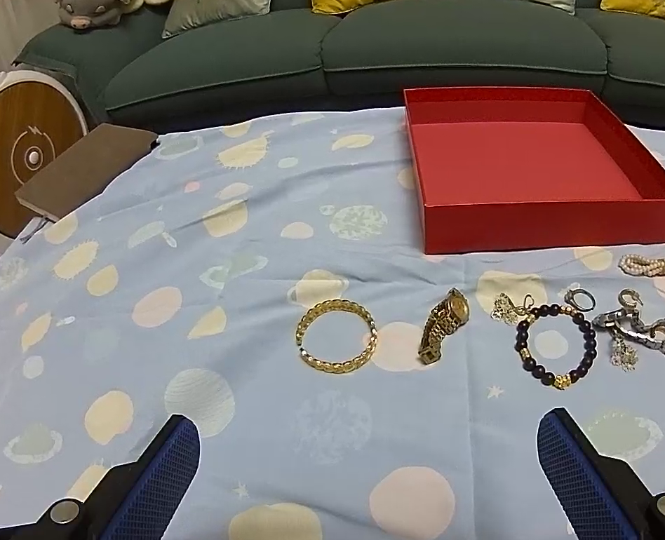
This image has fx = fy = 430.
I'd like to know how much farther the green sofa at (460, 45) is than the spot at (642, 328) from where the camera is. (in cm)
64
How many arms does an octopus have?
Eight arms
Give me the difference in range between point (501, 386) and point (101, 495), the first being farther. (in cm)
18
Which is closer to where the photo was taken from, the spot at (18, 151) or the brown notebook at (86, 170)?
brown notebook
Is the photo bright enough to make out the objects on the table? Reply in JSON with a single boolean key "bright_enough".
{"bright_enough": true}
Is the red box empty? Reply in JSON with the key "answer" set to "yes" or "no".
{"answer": "yes"}
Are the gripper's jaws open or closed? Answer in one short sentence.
The gripper is open.
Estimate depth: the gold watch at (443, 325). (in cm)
29
